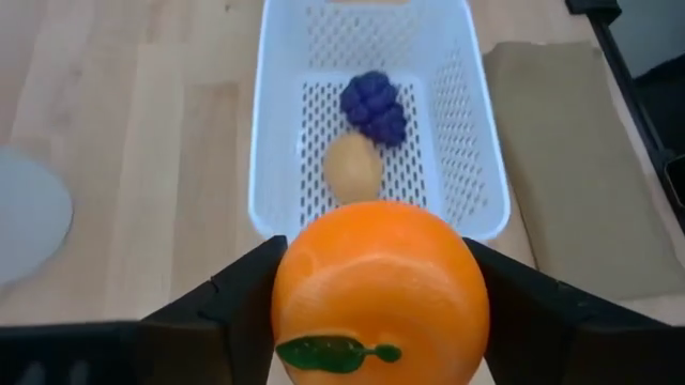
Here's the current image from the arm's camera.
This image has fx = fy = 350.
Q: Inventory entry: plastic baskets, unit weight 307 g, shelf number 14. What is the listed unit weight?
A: The listed unit weight is 307 g.
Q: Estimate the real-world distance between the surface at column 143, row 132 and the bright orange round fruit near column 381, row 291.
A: Approx. 0.30 metres.
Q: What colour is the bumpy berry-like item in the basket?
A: Dark purple
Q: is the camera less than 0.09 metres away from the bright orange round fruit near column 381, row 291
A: Yep.
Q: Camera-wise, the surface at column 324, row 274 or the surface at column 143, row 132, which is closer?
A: The surface at column 324, row 274.
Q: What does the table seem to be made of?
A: The table seems to be made of wood.
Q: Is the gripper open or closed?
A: Partly open, holding a fruit
